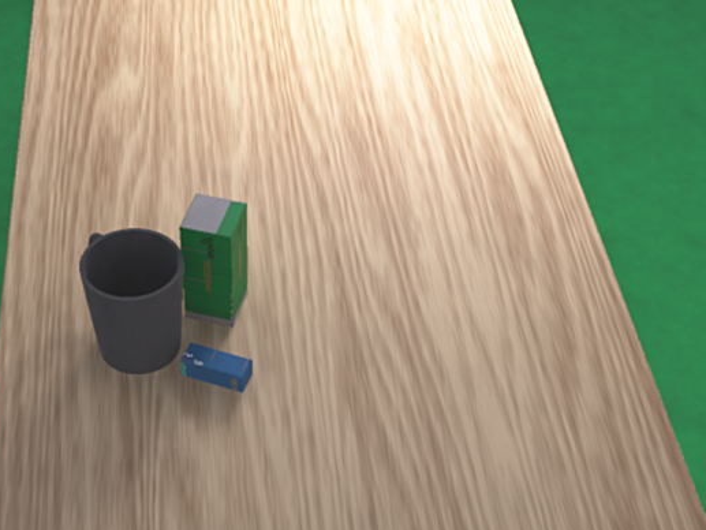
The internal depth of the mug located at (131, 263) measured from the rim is 93 millimeters.
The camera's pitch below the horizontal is 44°.
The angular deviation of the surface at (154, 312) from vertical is 4°.
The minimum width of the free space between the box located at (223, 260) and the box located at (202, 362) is 43 millimeters.
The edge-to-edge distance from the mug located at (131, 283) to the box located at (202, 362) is 11 millimeters.
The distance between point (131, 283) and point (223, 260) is 93 millimeters.
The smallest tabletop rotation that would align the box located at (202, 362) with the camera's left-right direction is 18°.
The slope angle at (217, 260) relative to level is 90°.
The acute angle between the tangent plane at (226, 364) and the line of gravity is 89°.
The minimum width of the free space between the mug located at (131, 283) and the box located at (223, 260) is 7 millimeters.
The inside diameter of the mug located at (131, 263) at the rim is 79 millimeters.
